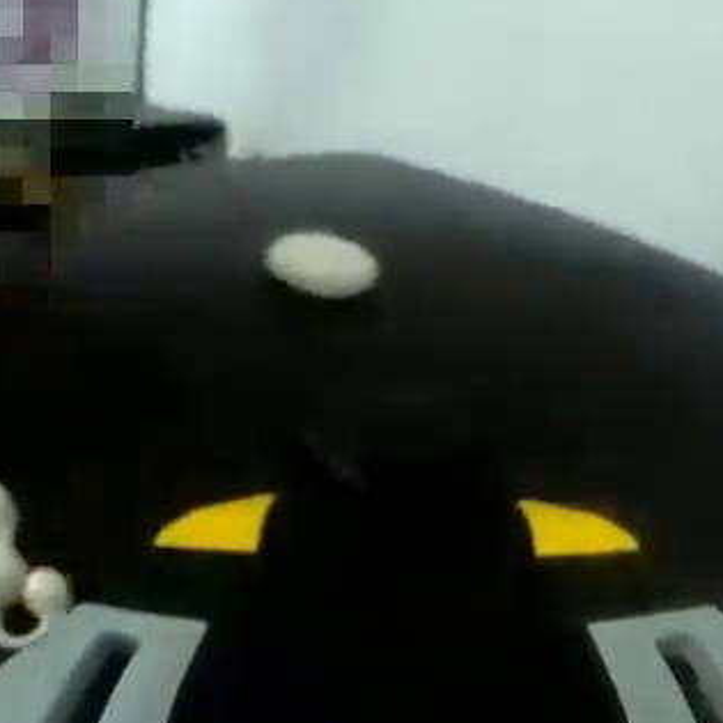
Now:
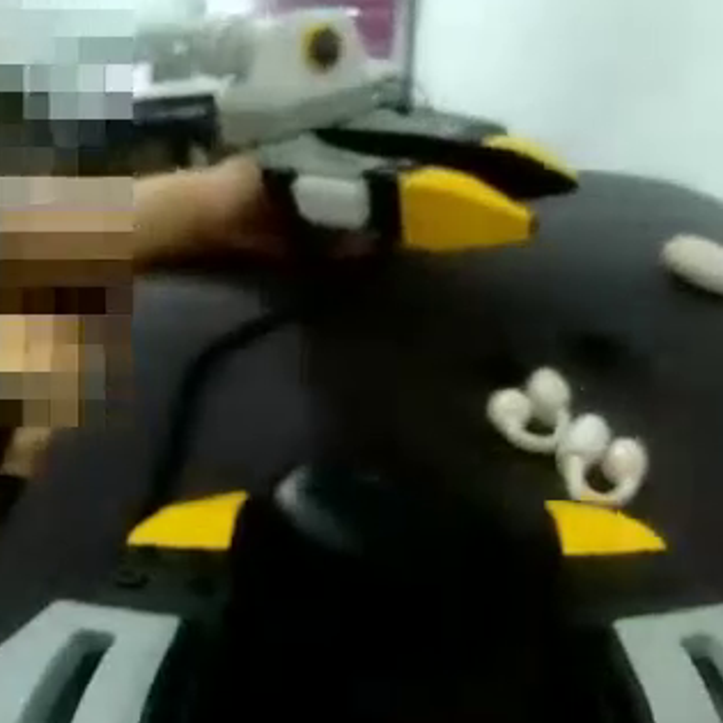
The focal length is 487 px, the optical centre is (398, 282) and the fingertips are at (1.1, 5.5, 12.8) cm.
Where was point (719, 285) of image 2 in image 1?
[330, 290]
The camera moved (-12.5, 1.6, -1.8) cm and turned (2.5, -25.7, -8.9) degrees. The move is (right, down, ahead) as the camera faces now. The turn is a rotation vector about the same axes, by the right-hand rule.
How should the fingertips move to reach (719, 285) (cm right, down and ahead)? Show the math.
Match in image 1: (330, 290)
Lens distortion: too large to triangulate
Estimated depth ~ 26.0 cm
Right of the camera ~ 20.3 cm
Down from the camera ~ 0.2 cm
From the fingertips = (right, down, depth) - fingertips = (20.3, 0.2, 26.0) - (1.1, 5.5, 12.8) = (19.2, -5.3, 13.2) cm
Would the fingertips close on that exact spot? no
